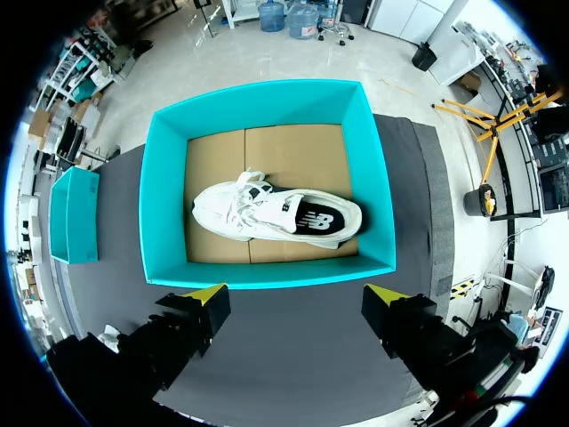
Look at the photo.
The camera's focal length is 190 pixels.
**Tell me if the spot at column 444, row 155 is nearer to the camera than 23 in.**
no

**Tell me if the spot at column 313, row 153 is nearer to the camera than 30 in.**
yes

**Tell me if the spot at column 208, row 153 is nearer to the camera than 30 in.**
yes

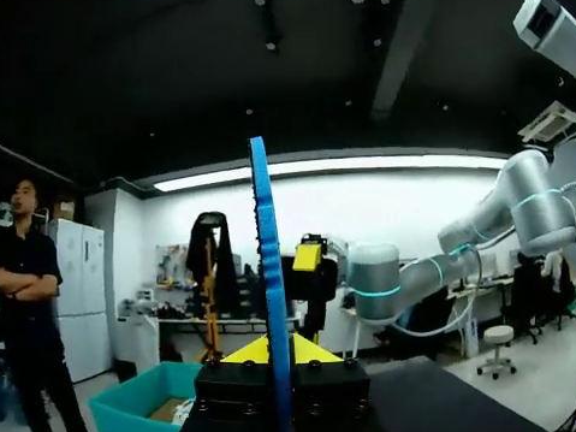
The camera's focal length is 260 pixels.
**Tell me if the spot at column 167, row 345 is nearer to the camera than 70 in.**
no

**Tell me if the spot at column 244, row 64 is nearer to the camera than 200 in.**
yes

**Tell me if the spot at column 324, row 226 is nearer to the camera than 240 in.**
yes

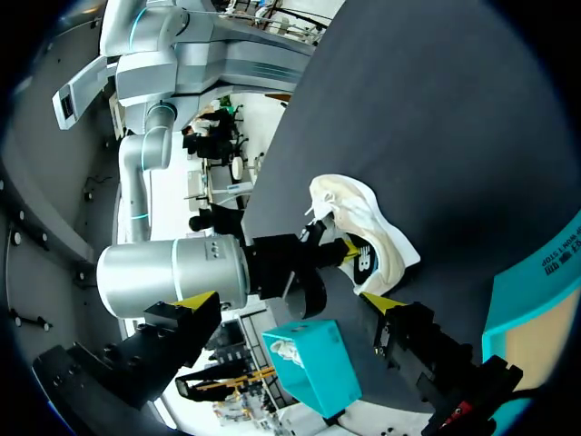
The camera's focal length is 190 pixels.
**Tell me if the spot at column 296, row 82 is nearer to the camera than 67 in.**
yes

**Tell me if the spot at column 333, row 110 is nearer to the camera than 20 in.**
yes

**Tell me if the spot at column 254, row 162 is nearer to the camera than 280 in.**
yes

